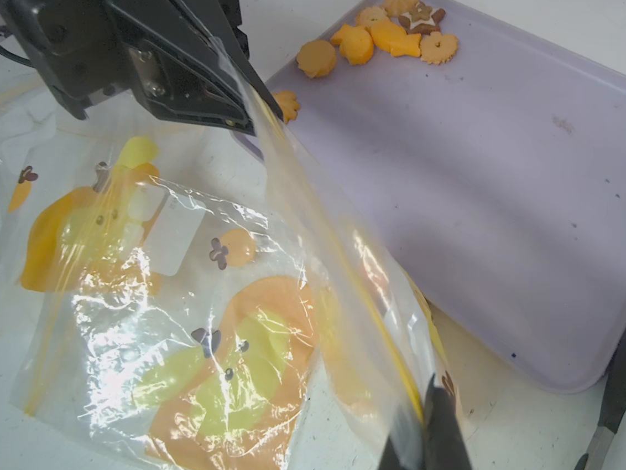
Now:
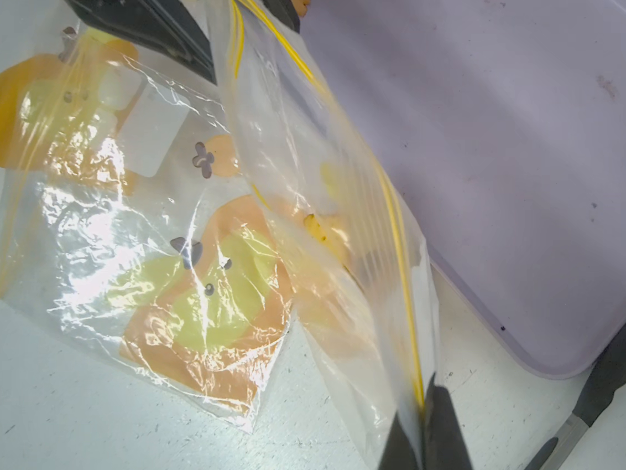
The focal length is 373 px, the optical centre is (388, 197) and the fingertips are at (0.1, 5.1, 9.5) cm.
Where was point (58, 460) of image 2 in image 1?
out of view
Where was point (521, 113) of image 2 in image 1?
[493, 160]
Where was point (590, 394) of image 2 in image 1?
[609, 400]
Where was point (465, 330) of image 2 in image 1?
[479, 367]
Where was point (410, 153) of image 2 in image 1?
[402, 212]
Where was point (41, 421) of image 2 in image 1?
out of view
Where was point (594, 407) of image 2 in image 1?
[614, 411]
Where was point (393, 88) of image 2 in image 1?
[379, 160]
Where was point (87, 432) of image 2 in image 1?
out of view
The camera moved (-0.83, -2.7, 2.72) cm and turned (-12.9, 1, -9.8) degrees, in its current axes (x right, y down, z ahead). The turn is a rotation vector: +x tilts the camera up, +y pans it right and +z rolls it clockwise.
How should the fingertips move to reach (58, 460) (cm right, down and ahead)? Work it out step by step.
Match in image 1: out of view, so can't triangulate
Depth by eye ≈ 22.6 cm
Right of the camera ≈ -20.1 cm
Down from the camera ≈ 14.9 cm
Offset = (right, down, depth) - fingertips = (-20.1, 14.9, 22.6) - (0.1, 5.1, 9.5) = (-20.2, 9.8, 13.1) cm
Between the fingers? no
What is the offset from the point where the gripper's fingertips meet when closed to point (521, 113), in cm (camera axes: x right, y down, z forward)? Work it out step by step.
Match in image 1: (493, 160)
Lens distortion: small, but non-square pixels can throw off triangulation
Depth by eye ≈ 30.0 cm
Right of the camera ≈ 10.7 cm
Down from the camera ≈ -6.3 cm
Offset = (right, down, depth) - fingertips = (10.7, -6.3, 30.0) - (0.1, 5.1, 9.5) = (10.6, -11.4, 20.5) cm
Between the fingers? no
